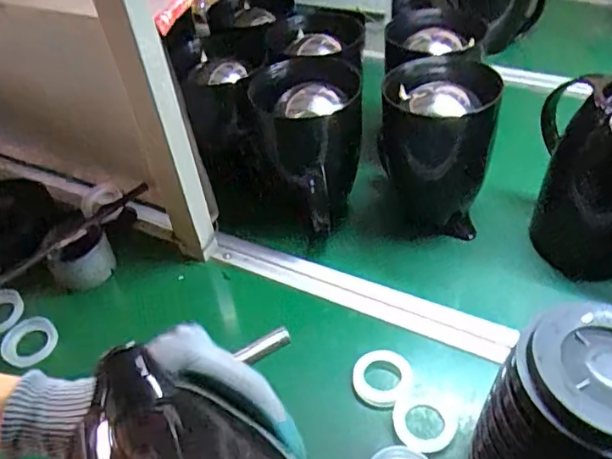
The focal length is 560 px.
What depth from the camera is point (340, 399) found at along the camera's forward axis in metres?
0.562

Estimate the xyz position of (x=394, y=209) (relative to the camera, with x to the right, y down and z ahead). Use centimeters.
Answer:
(10.9, -2.4, 68.9)

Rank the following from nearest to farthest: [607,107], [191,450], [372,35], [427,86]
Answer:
[191,450], [607,107], [427,86], [372,35]

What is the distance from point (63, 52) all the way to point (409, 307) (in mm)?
500

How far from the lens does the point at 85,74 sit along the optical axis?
0.680 m

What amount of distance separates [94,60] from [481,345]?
53.4 cm

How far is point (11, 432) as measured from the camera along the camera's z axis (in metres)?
0.305

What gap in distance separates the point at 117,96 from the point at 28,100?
0.706 feet

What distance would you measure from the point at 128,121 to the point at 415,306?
1.371 ft

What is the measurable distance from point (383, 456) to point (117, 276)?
38.1 cm

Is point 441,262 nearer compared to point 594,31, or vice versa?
point 441,262

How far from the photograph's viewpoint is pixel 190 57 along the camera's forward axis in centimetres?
72.7

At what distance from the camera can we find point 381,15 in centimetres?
103.3

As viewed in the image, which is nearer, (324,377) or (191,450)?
(191,450)

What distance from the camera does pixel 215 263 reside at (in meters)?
0.710

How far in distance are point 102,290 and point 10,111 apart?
345 mm

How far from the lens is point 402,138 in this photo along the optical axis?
0.634 metres

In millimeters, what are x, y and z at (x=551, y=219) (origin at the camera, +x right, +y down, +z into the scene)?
(282, -11, 645)

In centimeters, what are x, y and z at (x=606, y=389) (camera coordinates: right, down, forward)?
(20.1, 10.7, 37.5)

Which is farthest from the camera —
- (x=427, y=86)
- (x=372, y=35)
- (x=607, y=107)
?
(x=372, y=35)

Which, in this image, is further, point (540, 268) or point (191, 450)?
point (540, 268)

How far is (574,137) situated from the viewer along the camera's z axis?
588mm

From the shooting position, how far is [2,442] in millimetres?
306
